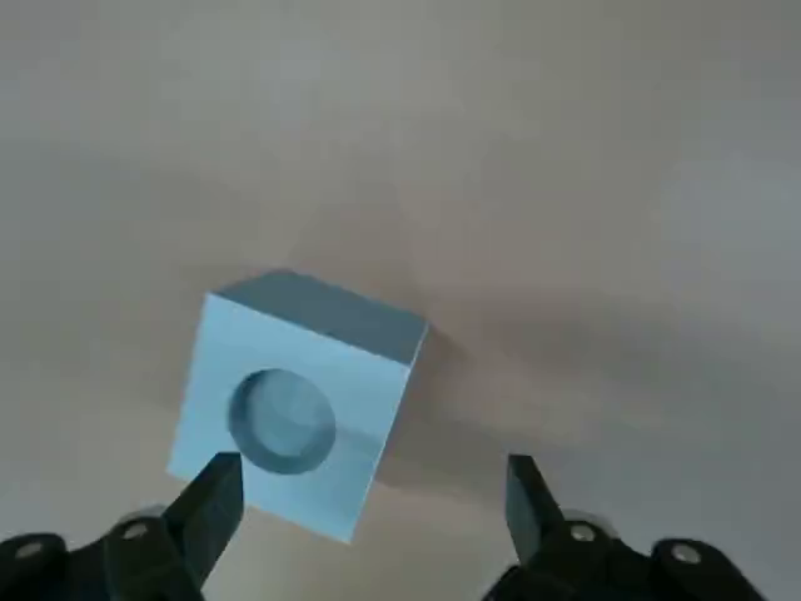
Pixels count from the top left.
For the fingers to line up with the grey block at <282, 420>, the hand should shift 5 cm left.
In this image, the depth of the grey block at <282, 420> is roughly 22 cm.
